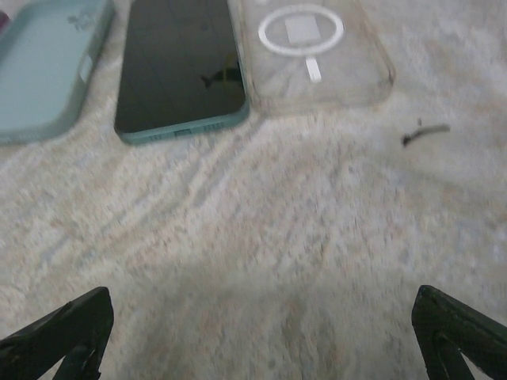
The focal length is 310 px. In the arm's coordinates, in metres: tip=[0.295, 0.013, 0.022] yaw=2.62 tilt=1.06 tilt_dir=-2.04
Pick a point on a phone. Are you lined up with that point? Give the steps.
Phone: pixel (182, 85)
Spot straight below the gripper: (267, 315)
Error right in the picture ≈ -0.044 m
Error up in the picture ≈ 0.117 m
Picture right, in the arm's axes = (cos(yaw), sin(yaw)) = (cos(2.62), sin(2.62)) = (-0.867, 0.498)
Picture up, in the arm's axes = (-sin(yaw), cos(yaw)) = (-0.498, -0.867)
Move = error right * picture right + error up * picture up = -0.044 * (-0.867, 0.498) + 0.117 * (-0.498, -0.867) = (-0.020, -0.123) m
New position = tip + move = (0.295, 0.013) + (-0.020, -0.123) = (0.275, -0.110) m
Distance to move = sqrt((-0.020)^2 + (-0.123)^2) = 0.125 m
Lined up (within 0.02 m)? 0.125 >= 0.02, so no
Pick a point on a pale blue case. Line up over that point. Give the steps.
Pale blue case: pixel (51, 43)
Spot straight below the gripper: (267, 315)
Error right in the picture ≈ -0.155 m
Error up in the picture ≈ 0.189 m
Picture right, in the arm's axes = (cos(yaw), sin(yaw)) = (cos(2.62), sin(2.62)) = (-0.867, 0.498)
Picture up, in the arm's axes = (-sin(yaw), cos(yaw)) = (-0.498, -0.867)
Move = error right * picture right + error up * picture up = -0.155 * (-0.867, 0.498) + 0.189 * (-0.498, -0.867) = (0.040, -0.241) m
New position = tip + move = (0.295, 0.013) + (0.040, -0.241) = (0.335, -0.228) m
Distance to move = sqrt(0.040^2 + (-0.241)^2) = 0.244 m
Lined up before moving (within 0.02 m)? 0.244 >= 0.02, so no
